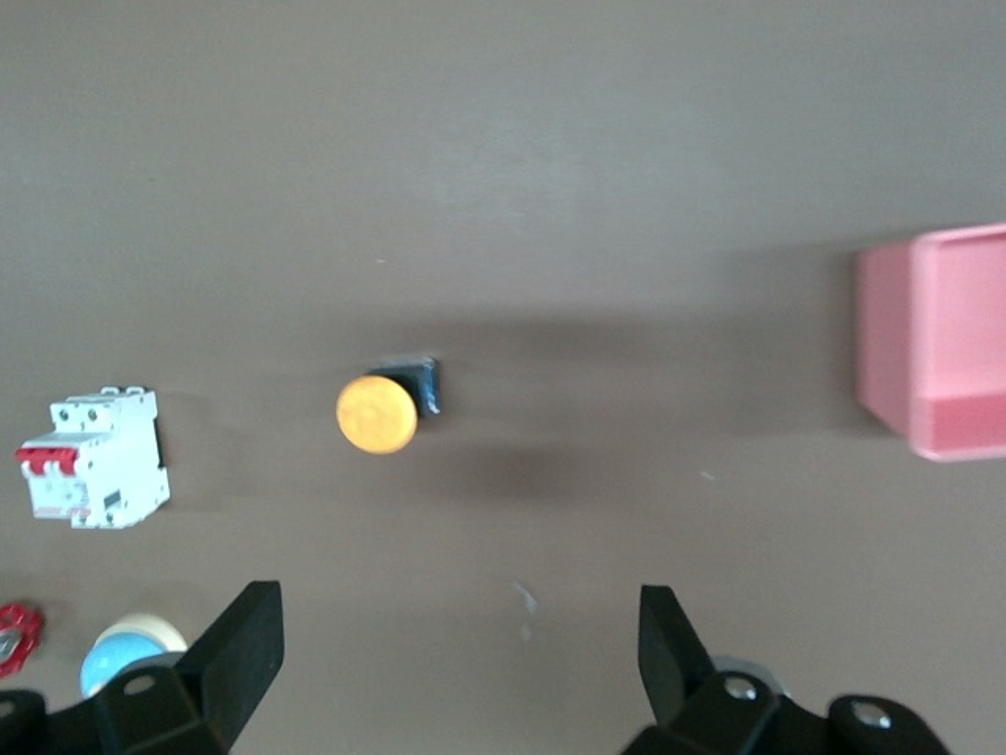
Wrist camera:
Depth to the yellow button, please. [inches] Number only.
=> 11.8
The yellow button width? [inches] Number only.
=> 1.6
